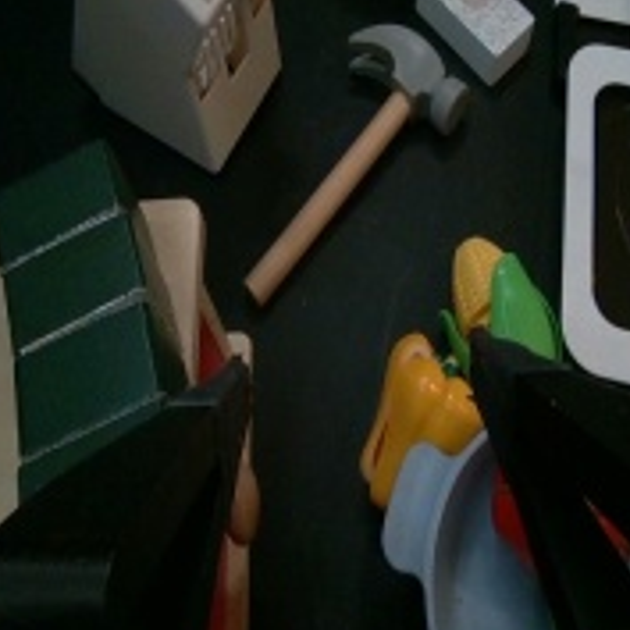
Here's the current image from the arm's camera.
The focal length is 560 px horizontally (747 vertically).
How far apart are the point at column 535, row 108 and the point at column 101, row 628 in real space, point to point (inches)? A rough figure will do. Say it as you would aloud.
Fourteen inches.

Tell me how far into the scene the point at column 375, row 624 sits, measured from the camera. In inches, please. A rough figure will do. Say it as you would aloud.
Ten inches.

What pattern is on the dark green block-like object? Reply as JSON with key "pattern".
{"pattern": "pale lines"}

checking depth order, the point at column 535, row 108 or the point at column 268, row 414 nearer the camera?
The point at column 268, row 414.

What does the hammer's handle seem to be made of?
It seems to be made of wood.

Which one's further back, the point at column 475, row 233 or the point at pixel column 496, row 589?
The point at column 475, row 233.

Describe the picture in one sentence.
Between two dark gripper fingers, a dark surface holds a hammer, toy vegetables, a pale blue-grey container and several other toy-like objects.

